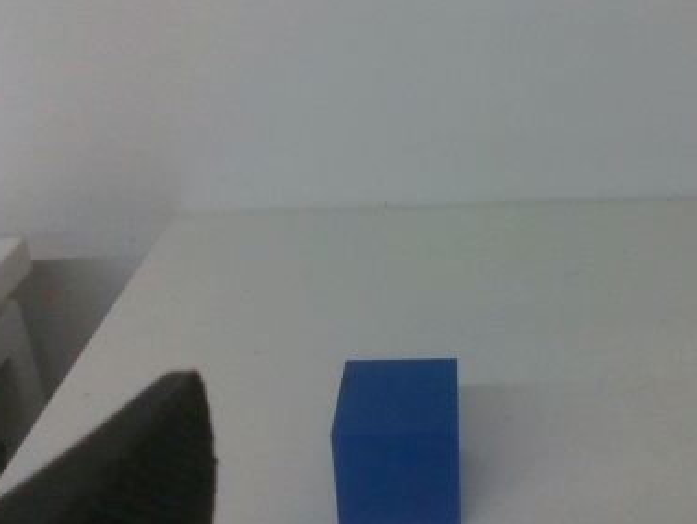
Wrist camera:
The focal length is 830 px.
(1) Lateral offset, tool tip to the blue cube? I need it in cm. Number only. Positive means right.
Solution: -2.3
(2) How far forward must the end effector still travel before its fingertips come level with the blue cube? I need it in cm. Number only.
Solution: 16.8
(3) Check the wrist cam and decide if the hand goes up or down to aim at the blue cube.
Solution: down
